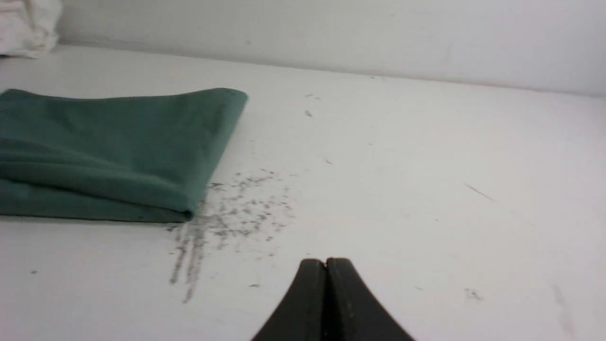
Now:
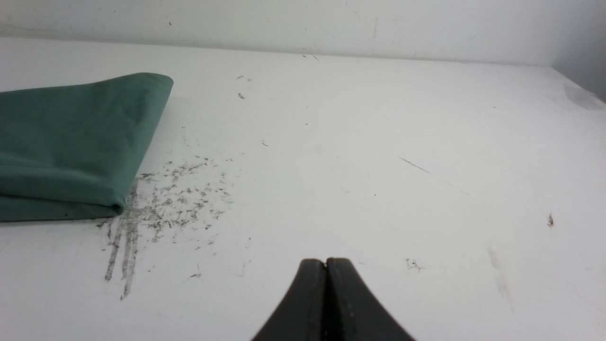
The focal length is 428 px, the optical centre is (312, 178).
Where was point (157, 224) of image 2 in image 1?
[222, 232]
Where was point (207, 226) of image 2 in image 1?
[268, 238]
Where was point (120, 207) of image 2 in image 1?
[191, 214]
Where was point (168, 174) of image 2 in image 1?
[236, 185]
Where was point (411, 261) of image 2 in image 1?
[470, 291]
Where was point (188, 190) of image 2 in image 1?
[253, 202]
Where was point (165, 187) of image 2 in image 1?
[232, 197]
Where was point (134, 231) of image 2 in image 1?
[201, 237]
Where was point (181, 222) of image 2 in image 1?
[244, 232]
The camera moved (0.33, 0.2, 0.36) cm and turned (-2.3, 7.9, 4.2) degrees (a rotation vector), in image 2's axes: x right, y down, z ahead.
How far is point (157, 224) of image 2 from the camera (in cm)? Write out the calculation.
In image 1: (222, 232)
Lens distortion: small
With the camera's turn undone = (222, 232) rotated by (2.3, -7.9, -4.2) degrees = (163, 225)
Parallax in x = 163 - 157 = 6 px, too small to triangulate
Depth by eye ≈ 35.4 cm
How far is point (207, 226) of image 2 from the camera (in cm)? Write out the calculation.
In image 1: (268, 238)
Lens distortion: small
With the camera's turn undone = (268, 238) rotated by (2.3, -7.9, -4.2) degrees = (212, 227)
Parallax in x = 212 - 207 = 5 px, too small to triangulate
Depth by eye ≈ 35.5 cm
